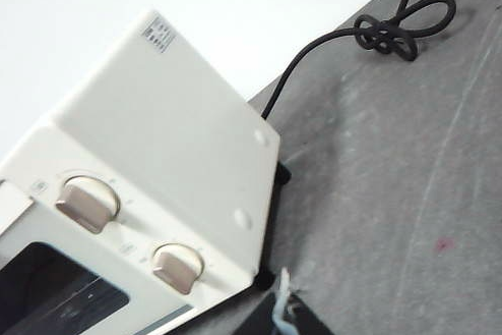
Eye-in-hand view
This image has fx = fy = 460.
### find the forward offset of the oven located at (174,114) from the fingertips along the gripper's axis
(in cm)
24.2

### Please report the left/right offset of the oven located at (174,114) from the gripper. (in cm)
left by 8.3

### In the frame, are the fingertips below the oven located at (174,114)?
yes

